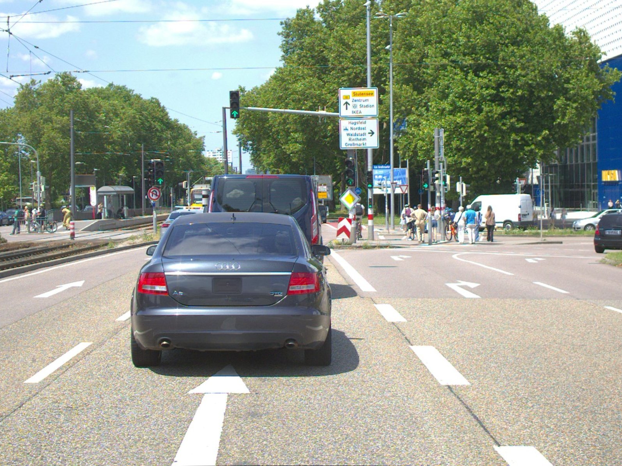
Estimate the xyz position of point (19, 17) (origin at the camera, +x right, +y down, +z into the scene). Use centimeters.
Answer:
(-858, -629, 3903)

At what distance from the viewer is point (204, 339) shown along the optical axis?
11.4 metres

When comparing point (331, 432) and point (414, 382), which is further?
point (414, 382)

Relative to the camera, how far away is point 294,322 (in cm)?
1144

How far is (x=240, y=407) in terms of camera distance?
10.1 meters

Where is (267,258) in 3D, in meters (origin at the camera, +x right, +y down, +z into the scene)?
(-0.37, 0.22, 11.53)

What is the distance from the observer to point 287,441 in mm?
8593

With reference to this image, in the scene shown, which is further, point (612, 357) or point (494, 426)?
point (612, 357)

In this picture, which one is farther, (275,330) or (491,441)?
(275,330)

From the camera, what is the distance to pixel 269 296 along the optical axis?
11.5 metres

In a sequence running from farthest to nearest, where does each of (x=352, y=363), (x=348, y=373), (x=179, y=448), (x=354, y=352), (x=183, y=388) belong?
(x=354, y=352) > (x=352, y=363) > (x=348, y=373) > (x=183, y=388) > (x=179, y=448)

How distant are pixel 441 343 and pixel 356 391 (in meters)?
3.53

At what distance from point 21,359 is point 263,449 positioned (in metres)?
5.32

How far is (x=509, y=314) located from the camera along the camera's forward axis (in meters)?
18.5

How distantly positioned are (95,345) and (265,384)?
3444 millimetres

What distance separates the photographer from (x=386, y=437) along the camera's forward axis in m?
8.72

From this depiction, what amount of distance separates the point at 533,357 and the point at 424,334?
2410 mm

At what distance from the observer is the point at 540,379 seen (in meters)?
11.7

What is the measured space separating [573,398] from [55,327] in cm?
780

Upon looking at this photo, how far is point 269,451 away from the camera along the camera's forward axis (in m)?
8.29

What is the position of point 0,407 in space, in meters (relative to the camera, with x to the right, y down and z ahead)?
(-2.33, 1.30, 9.93)

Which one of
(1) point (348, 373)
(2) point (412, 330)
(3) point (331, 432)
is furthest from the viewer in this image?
(2) point (412, 330)

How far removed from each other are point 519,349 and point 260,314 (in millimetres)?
3775
